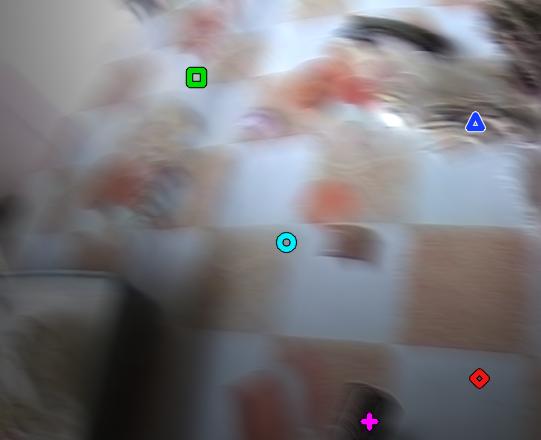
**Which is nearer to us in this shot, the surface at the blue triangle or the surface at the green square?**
the surface at the blue triangle

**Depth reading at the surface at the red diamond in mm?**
approximately 197 mm

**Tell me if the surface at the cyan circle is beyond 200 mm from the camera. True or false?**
true

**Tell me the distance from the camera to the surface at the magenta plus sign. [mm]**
approximately 112 mm

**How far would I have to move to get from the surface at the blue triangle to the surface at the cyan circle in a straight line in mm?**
approximately 131 mm

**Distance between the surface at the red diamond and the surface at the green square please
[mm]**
approximately 333 mm

